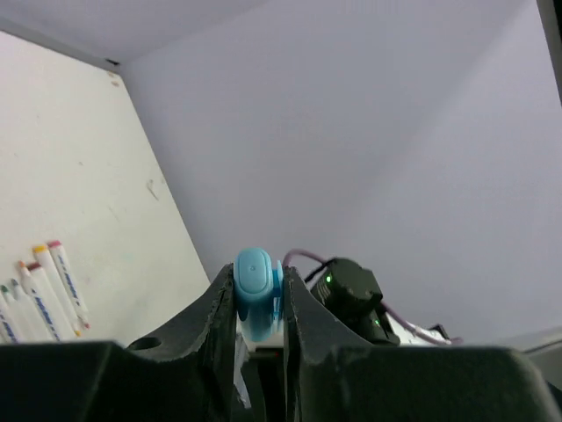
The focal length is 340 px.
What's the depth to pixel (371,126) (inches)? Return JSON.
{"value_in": 32.0}
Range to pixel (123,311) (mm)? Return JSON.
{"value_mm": 491}
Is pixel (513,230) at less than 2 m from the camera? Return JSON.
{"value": true}
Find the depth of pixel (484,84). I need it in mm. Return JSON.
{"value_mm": 786}
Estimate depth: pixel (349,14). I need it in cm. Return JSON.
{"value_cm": 76.6}
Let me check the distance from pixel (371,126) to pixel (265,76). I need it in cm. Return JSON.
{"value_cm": 27.5}
